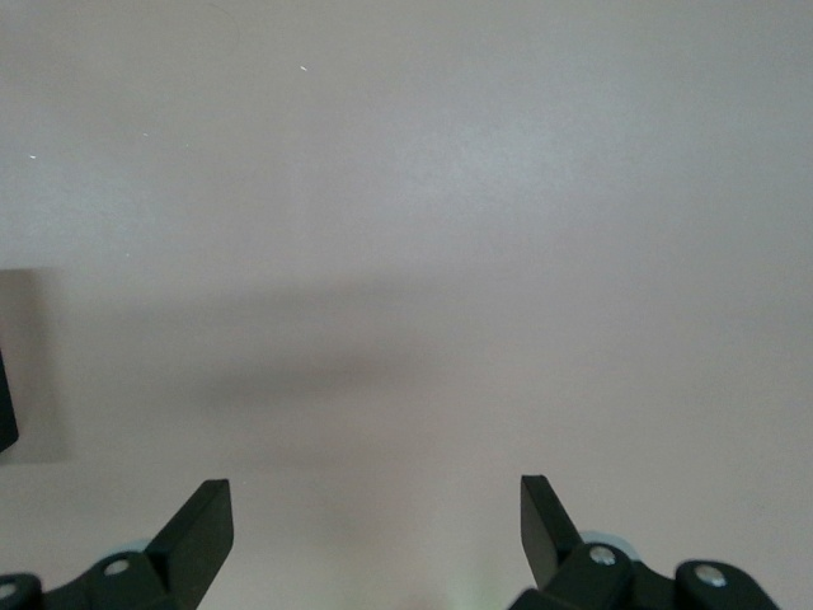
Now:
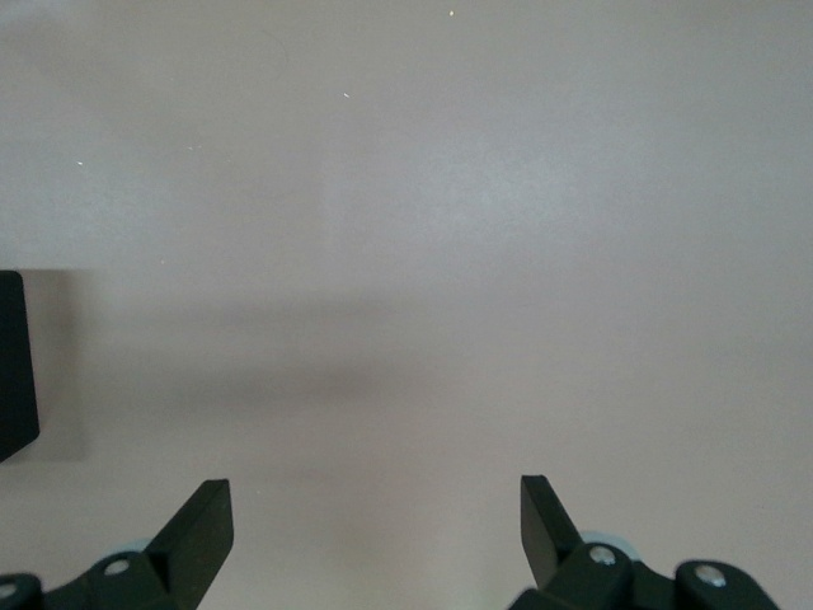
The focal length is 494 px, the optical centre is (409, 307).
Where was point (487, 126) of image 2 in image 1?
[453, 92]
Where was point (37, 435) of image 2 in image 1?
[16, 437]
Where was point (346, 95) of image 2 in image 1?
[303, 68]
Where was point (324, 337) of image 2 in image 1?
[299, 323]
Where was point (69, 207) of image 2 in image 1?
[26, 204]
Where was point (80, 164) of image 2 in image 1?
[33, 158]
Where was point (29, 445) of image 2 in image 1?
[10, 448]
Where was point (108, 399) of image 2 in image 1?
[85, 398]
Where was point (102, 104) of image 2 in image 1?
[49, 93]
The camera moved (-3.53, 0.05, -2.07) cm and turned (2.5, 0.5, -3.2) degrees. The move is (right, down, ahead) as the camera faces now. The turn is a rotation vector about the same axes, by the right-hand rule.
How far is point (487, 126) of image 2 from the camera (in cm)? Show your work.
Same point in image 1: (453, 92)
Lens distortion: small
With the camera's turn undone = (453, 92) rotated by (-2.5, -0.5, 3.2) degrees = (459, 120)
Shift in x = 459 - 487 = -28 px
Pixels from centre = 459 - 409 = 50 px
Depth = (focal length × move right - pixels from centre × move ahead) / shift = (494 × (-3.53) - 50 × (-2.07)) / (-28) = (-1743.82 - (-103.5)) / (-28) = -1640.32 / (-28) = 58.6 cm
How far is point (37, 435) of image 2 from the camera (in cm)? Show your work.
Same point in image 1: (16, 437)
Lens distortion: small
With the camera's turn undone = (16, 437) rotated by (-2.5, -0.5, 3.2) degrees = (-3, 439)
Shift in x = -3 - 37 = -40 px
Pixels from centre = -3 - 409 = -412 px
Depth = (focal length × move right - pixels from centre × move ahead) / shift = (494 × (-3.53) - (-412) × (-2.07)) / (-40) = (-1743.82 - 852.84) / (-40) = -2596.66 / (-40) = 64.9 cm
